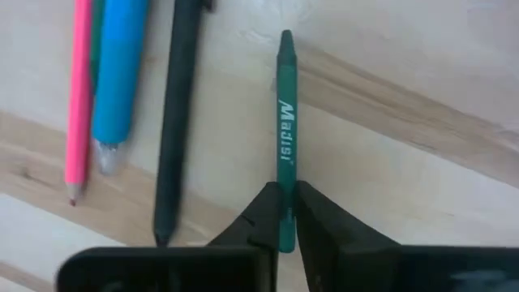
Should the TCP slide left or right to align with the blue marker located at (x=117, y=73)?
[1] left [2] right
[1] left
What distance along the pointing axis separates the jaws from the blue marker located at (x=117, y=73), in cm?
0.6 centimetres
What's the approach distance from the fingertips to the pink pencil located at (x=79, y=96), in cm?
0.8 centimetres
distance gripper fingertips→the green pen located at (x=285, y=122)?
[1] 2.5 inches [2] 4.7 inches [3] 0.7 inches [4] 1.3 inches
[4] 1.3 inches
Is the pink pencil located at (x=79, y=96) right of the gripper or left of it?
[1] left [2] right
[1] left
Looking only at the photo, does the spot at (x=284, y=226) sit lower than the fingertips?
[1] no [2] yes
[2] yes
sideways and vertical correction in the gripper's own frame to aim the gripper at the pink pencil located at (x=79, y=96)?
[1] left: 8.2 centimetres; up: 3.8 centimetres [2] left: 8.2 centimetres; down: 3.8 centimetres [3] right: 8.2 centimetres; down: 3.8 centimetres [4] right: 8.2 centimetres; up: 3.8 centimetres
[1] left: 8.2 centimetres; up: 3.8 centimetres
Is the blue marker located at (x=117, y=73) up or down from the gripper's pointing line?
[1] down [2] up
[2] up
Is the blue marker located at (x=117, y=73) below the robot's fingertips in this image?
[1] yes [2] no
[2] no
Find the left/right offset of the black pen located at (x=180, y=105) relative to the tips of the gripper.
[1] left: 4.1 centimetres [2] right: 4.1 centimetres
[1] left: 4.1 centimetres
